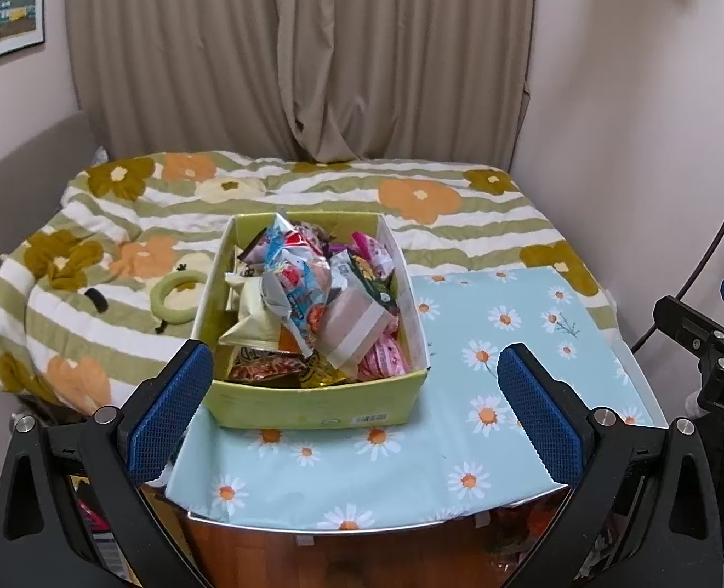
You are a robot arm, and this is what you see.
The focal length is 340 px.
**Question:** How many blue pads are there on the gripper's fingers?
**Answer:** There are two blue pads, one on each finger.

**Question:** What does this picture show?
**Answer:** A robot gripper's two blue-padded fingers reach toward an open green box of packaged items on a daisy-patterned table cover, with a bed and drawn curtains behind.

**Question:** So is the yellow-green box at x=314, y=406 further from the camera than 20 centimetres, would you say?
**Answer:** Yes

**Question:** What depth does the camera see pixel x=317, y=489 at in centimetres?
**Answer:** 36.5 centimetres

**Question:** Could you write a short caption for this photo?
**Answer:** A box of colorful packets on a table beside a flowery bed.

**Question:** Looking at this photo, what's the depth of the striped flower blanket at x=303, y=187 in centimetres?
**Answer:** 124.9 centimetres

